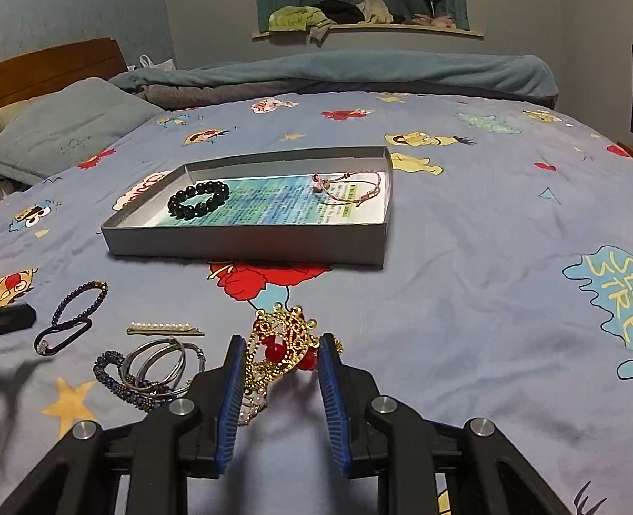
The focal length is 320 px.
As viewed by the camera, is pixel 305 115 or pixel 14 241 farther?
pixel 305 115

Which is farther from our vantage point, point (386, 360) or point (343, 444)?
point (386, 360)

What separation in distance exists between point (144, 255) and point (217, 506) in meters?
0.256

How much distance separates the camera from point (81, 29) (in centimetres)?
108.1

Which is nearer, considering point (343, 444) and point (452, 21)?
point (343, 444)

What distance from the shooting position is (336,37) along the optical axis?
6.116 ft

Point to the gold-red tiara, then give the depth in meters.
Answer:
[280,343], 0.129 meters

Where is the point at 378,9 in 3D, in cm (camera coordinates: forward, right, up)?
(184.7, 51.8, 181.8)

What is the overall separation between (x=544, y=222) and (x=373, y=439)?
1.023 ft

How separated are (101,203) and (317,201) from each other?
364mm

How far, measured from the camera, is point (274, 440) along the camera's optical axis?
134mm

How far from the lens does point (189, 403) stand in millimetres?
71

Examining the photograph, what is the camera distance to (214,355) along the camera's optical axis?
0.610ft

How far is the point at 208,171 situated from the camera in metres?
0.440

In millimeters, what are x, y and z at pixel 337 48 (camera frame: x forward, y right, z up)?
(1911, 186, 1448)

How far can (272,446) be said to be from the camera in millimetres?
131

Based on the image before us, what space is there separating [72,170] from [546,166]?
975mm

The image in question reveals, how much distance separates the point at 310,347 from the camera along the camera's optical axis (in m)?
0.131
